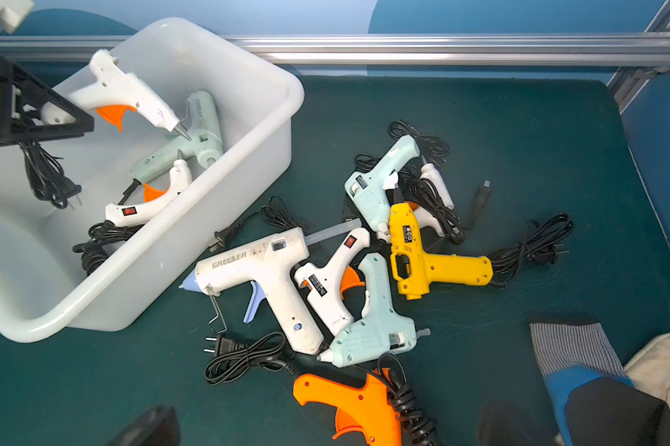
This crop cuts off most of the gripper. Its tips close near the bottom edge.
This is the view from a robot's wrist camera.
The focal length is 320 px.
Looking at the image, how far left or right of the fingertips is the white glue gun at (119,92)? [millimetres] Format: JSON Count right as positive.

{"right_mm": -223}

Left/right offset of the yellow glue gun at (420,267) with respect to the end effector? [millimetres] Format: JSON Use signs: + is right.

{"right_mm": 114}

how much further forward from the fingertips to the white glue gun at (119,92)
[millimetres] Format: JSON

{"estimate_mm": 315}

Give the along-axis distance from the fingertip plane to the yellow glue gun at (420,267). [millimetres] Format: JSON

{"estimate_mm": 272}

